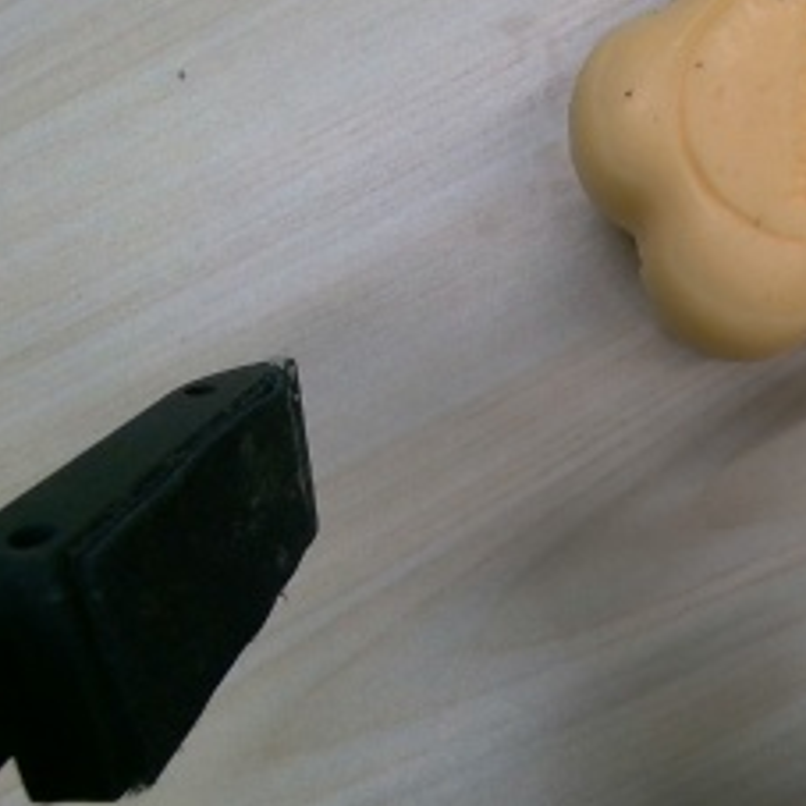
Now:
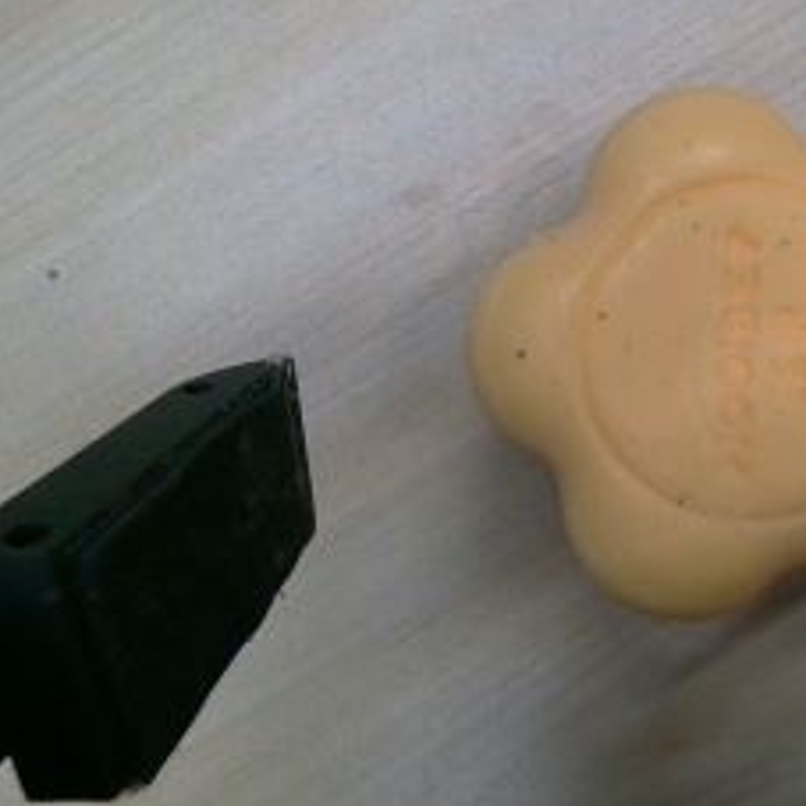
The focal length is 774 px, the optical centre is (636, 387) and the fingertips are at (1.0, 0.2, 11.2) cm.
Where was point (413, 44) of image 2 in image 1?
out of view
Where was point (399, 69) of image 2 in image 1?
out of view
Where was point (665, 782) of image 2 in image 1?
[707, 558]
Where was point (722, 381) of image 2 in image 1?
[797, 125]
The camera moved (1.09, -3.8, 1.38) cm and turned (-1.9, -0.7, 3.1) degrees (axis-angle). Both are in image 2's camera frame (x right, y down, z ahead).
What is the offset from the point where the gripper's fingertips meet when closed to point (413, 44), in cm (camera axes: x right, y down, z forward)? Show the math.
In image 1: out of view, so can't triangulate
Depth by eye ~ 12.2 cm
Right of the camera = (x - centre x) * depth / focal length = (413 - 636) * 12.2 / 774 = -3.5 cm
Down from the camera = (y - centre y) * depth / focal length = (44 - 387) * 12.2 / 774 = -5.4 cm
From the fingertips = (right, down, depth) - fingertips = (-3.5, -5.4, 12.2) - (1.0, 0.2, 11.2) = (-4.5, -5.6, 1.0) cm
If I closed now, would that point be between the fingertips? no
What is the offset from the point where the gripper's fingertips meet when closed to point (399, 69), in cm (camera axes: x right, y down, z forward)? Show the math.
In image 1: out of view, so can't triangulate
Depth by eye ~ 12.2 cm
Right of the camera = (x - centre x) * depth / focal length = (399 - 636) * 12.2 / 774 = -3.7 cm
Down from the camera = (y - centre y) * depth / focal length = (69 - 387) * 12.2 / 774 = -5.0 cm
From the fingertips = (right, down, depth) - fingertips = (-3.7, -5.0, 12.2) - (1.0, 0.2, 11.2) = (-4.7, -5.2, 1.0) cm
If I closed now, would that point be between the fingertips? no
